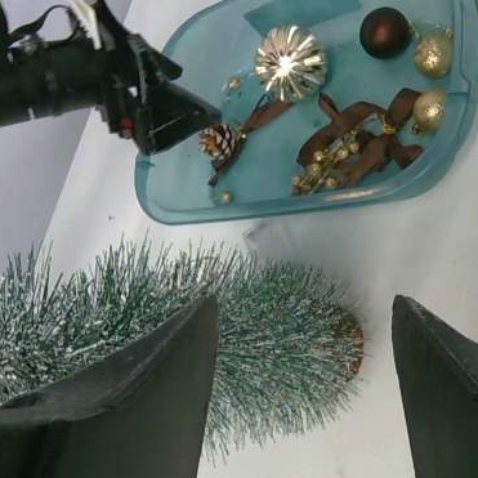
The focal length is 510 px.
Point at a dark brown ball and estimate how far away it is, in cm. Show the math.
Location: (385, 27)
Endpoints: (385, 7), (385, 58)
Apparent span = 58 - 7 = 51 px
Real span ~ 4.6 cm
Distance = focal length * real span / apparent span = 510 * 4.6 / 51 = 46.0 cm
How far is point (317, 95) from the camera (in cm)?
54.8
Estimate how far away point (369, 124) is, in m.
0.485
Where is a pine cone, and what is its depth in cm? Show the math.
Location: (217, 141)
Endpoints: (200, 142), (235, 142)
Apparent span = 235 - 200 = 35 px
Real span ~ 4.0 cm
Distance = focal length * real span / apparent span = 510 * 4.0 / 35 = 58.3 cm
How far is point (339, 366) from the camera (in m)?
0.386
